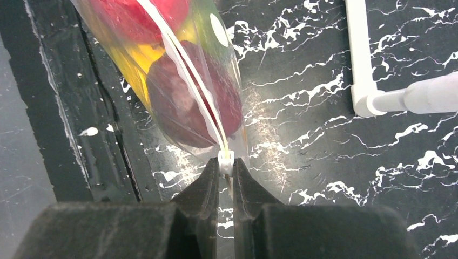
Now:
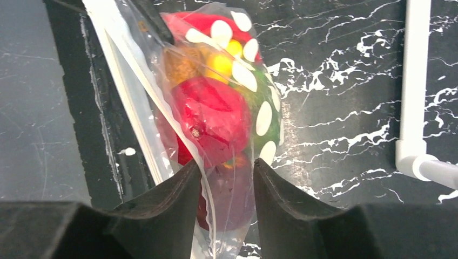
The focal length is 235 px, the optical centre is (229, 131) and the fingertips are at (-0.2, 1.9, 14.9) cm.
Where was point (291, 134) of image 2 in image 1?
[253, 92]
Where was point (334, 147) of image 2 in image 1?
[296, 100]
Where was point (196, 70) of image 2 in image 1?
out of view
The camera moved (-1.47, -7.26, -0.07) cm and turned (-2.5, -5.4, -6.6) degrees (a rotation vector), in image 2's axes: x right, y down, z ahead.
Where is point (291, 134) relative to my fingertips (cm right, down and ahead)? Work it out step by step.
Same point in image 1: (253, 92)
Lens distortion: small
Without the rotation = (253, 92) rotated by (2.5, 5.4, 6.6) degrees = (281, 85)
Disparity in y = 85 - 134 = -49 px
Pixels from centre = 85 - 131 = -46 px
Depth = (focal length · move down - pixels from centre · move ahead) / disparity = (235 · (-7.26) - (-46) · (-0.07)) / (-49) = (-1706.1 - 3.22) / (-49) = -1709.32 / (-49) = 34.9 cm
Right of the camera = (x - centre x) · depth / focal length = (291 - 229) · 34.9 / 235 = 9.2 cm
Down from the camera = (y - centre y) · depth / focal length = (134 - 131) · 34.9 / 235 = 0.4 cm
Offset = (right, down, depth) - fingertips = (9.2, 0.4, 34.9) - (-0.2, 1.9, 14.9) = (9.4, -1.5, 20.0) cm
Between the fingers? no
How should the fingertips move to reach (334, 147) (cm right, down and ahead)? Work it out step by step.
Same point in image 1: (296, 100)
Lens distortion: small
Without the rotation = (296, 100) rotated by (2.5, 5.4, 6.6) degrees = (325, 98)
Disparity in y = 98 - 147 = -49 px
Pixels from centre = 98 - 131 = -33 px
Depth = (focal length · move down - pixels from centre · move ahead) / disparity = (235 · (-7.26) - (-33) · (-0.07)) / (-49) = (-1706.1 - 2.31) / (-49) = -1708.41 / (-49) = 34.9 cm
Right of the camera = (x - centre x) · depth / focal length = (334 - 229) · 34.9 / 235 = 15.6 cm
Down from the camera = (y - centre y) · depth / focal length = (147 - 131) · 34.9 / 235 = 2.4 cm
Offset = (right, down, depth) - fingertips = (15.6, 2.4, 34.9) - (-0.2, 1.9, 14.9) = (15.8, 0.5, 20.0) cm
Between the fingers? no
